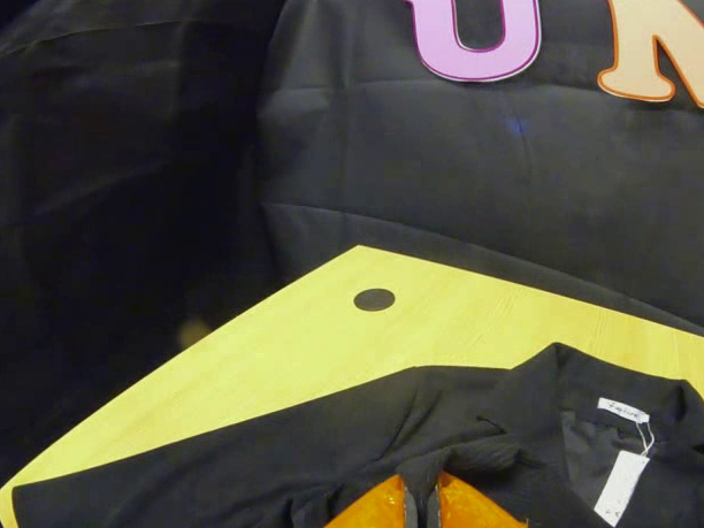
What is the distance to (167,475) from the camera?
0.724ft

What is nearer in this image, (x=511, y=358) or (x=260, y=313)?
(x=511, y=358)

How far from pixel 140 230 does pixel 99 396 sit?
449mm

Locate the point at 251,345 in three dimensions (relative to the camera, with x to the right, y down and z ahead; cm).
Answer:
(-11.5, 9.8, 41.0)

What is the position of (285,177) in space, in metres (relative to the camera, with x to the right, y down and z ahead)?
(-0.181, -0.269, 0.996)

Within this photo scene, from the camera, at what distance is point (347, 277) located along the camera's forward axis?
0.564 m

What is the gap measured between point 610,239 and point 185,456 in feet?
2.100

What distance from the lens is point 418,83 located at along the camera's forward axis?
667mm

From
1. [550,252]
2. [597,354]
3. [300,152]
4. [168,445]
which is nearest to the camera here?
[168,445]

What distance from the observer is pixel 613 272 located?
511 mm

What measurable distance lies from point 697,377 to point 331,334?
42.9 cm

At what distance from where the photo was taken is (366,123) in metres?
0.779

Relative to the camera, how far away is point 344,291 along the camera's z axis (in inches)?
20.63

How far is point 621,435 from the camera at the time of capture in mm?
220

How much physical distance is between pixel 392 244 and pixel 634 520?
743 millimetres

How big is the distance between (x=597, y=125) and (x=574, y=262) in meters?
0.268

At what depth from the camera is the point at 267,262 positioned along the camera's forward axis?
1.108m

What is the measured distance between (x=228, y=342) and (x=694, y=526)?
19.62 inches

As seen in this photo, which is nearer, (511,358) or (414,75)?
(511,358)

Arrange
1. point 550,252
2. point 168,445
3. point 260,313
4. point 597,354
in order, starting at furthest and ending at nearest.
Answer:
1. point 550,252
2. point 260,313
3. point 597,354
4. point 168,445

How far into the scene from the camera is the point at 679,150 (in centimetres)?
37.6

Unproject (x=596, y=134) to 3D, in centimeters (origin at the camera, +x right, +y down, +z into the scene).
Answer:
(35.5, -25.4, 47.0)

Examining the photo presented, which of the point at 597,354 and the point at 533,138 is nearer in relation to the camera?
the point at 597,354
